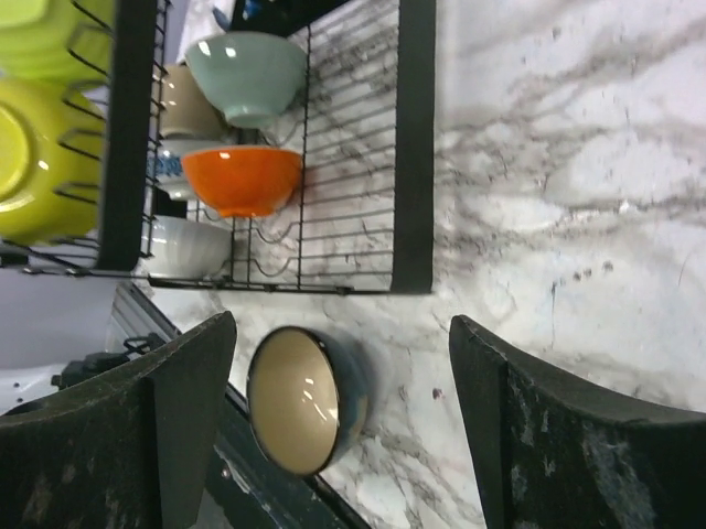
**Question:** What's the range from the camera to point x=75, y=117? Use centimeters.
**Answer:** roughly 26.6 cm

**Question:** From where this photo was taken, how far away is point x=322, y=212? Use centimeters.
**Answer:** roughly 44.8 cm

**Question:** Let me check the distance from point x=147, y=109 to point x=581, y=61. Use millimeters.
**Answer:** roughly 270 mm

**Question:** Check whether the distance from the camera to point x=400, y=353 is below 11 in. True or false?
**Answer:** false

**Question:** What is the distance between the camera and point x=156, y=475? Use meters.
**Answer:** roughly 0.092 m

